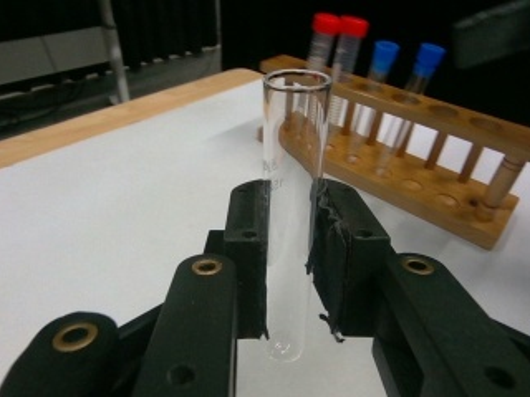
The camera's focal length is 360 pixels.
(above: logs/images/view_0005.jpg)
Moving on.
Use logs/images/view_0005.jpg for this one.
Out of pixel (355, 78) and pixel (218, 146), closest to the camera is pixel (355, 78).
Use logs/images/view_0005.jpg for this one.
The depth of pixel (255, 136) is 40.1 cm.
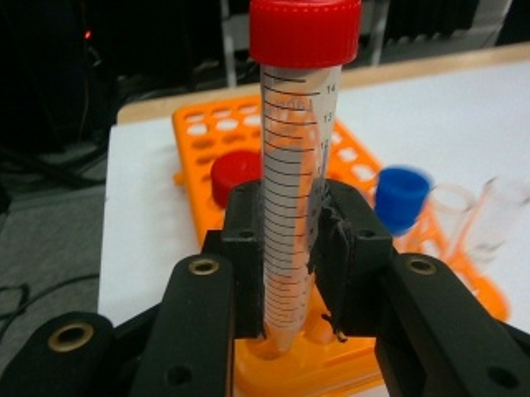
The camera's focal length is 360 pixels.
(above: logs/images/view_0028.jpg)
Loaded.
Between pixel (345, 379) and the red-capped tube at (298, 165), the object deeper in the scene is pixel (345, 379).
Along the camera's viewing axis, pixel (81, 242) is 112.4 cm out.
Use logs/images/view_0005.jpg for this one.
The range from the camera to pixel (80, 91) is 193.3 cm.
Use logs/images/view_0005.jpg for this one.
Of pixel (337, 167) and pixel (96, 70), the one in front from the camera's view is pixel (337, 167).
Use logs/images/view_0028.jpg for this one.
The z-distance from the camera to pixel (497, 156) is 32.4 cm.
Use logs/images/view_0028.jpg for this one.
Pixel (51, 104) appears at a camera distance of 126.2 cm.
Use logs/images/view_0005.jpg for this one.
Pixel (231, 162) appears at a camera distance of 35.8 cm.
